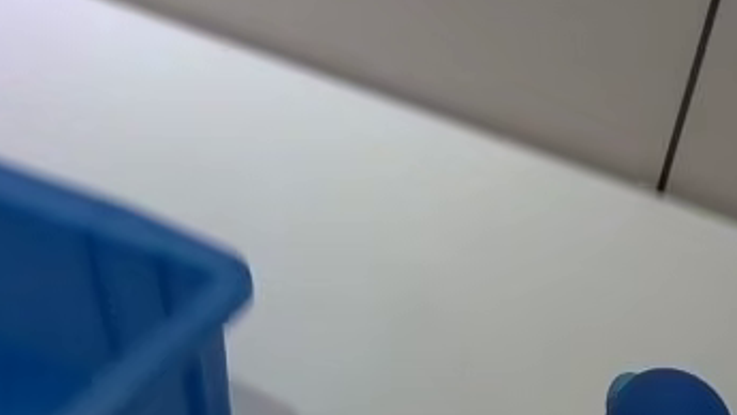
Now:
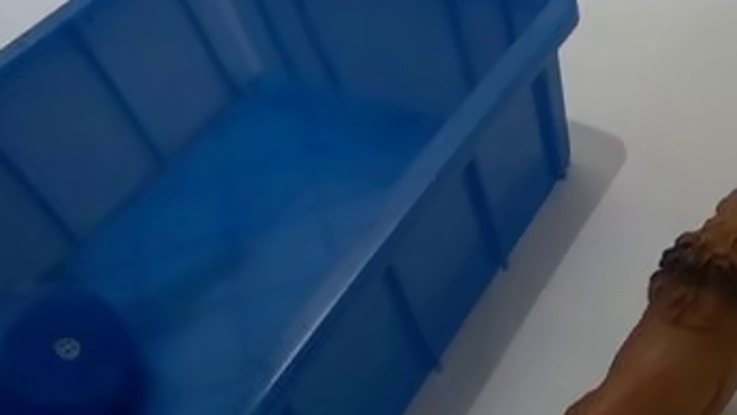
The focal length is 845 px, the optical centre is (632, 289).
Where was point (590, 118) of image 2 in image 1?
[267, 385]
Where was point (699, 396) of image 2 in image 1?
out of view
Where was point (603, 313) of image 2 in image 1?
out of view
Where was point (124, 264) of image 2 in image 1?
out of view
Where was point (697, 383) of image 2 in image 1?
out of view
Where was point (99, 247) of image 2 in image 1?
out of view
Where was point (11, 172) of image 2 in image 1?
out of view
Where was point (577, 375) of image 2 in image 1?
out of view
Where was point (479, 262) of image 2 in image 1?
out of view
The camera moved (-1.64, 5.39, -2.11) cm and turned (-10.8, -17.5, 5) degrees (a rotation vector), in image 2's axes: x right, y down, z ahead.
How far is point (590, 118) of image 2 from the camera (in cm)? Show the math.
Match in image 1: (267, 385)
Lens distortion: small
Without the rotation = (267, 385) rotated by (10.8, 17.5, -5) degrees = (549, 241)
Shift in y = 241 − 118 = 123 px
Pixels from centre = 241 − 289 = -48 px
Depth = (focal length × move down − pixels from centre × move ahead) ÷ shift = (845 × 5.39 − (-48) × (-2.11)) ÷ 123 = (4554.55 − 101.28) ÷ 123 = 4453.27 ÷ 123 = 36.2 cm
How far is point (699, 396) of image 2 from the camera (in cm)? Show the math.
Match in image 1: out of view, so can't triangulate
Estimated depth ≈ 22.8 cm
